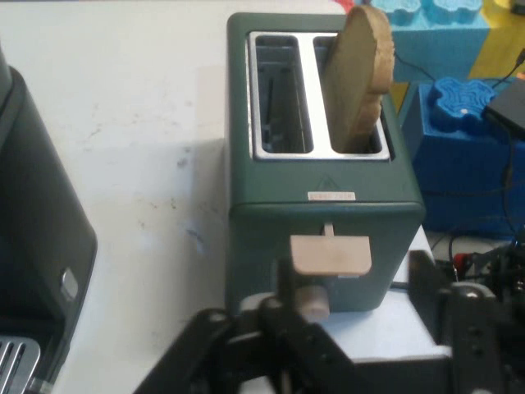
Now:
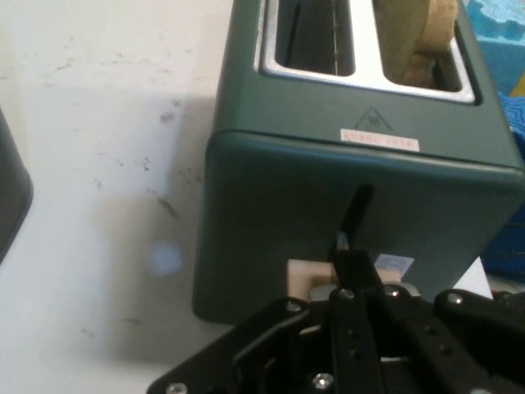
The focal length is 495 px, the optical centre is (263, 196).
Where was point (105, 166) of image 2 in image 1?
[143, 209]
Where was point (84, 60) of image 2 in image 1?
[109, 124]
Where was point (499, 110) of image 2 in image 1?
[405, 162]
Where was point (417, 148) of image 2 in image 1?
[354, 198]
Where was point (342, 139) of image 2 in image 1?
[309, 199]
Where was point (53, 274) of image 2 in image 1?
[124, 296]
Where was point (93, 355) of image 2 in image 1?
[163, 348]
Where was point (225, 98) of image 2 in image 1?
[235, 180]
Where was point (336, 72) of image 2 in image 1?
[303, 142]
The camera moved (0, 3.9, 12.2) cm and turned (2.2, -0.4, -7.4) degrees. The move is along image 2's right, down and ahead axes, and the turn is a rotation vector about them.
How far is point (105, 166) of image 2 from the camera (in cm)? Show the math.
Match in image 1: (143, 209)
Lens distortion: small
Without the rotation = (143, 209) rotated by (-2.2, 0.4, 7.4) degrees = (145, 213)
Shift in y = 213 − 166 = 47 px
Pixels from centre = 213 − 196 = 17 px
Depth = (focal length × move down − pixels from centre × move ahead) ÷ shift = (495 × 3.9 − 17 × 12.2) ÷ 47 = (1930.5 − 207.4) ÷ 47 = 1723.1 ÷ 47 = 36.7 cm
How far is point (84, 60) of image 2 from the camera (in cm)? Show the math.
Match in image 1: (109, 124)
Lens distortion: small
Without the rotation = (109, 124) rotated by (-2.2, 0.4, 7.4) degrees = (123, 125)
Shift in y = 125 − 60 = 65 px
Pixels from centre = 125 − 196 = -71 px
Depth = (focal length × move down − pixels from centre × move ahead) ÷ shift = (495 × 3.9 − (-71) × 12.2) ÷ 65 = (1930.5 − (-866.2)) ÷ 65 = 2796.7 ÷ 65 = 43.0 cm
